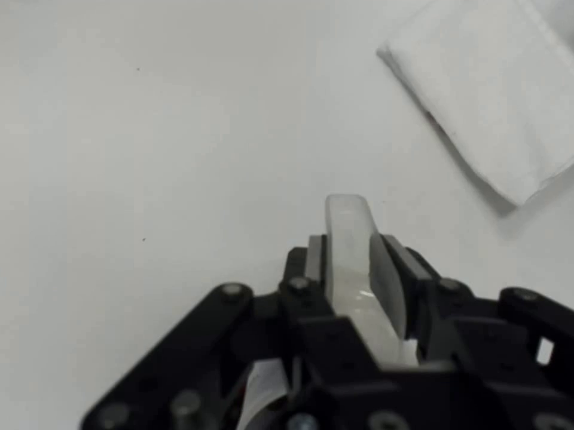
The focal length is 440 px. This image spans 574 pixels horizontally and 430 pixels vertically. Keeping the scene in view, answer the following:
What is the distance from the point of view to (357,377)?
0.088 metres

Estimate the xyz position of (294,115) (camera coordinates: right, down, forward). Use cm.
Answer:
(0.6, -7.7, 34.0)

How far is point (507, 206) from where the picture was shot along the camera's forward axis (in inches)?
14.91

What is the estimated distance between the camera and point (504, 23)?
36.7cm

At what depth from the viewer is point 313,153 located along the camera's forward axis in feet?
1.116

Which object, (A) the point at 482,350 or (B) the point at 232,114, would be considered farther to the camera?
(B) the point at 232,114

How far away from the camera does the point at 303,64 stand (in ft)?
1.141

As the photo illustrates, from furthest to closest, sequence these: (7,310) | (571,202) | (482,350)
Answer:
(571,202) > (7,310) > (482,350)

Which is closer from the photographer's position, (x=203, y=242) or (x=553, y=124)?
(x=203, y=242)

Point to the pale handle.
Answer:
(348,223)

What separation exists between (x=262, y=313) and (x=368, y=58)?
298 millimetres

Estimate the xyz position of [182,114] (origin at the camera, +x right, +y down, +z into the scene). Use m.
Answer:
(-0.077, -0.074, 0.318)

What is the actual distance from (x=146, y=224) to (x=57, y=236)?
0.058 metres

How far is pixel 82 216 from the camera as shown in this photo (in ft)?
0.957

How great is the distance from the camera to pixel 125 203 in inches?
11.81

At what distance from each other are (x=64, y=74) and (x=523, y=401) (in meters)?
0.324

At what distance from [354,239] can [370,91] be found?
22.0 cm

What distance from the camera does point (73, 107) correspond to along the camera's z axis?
0.300 m
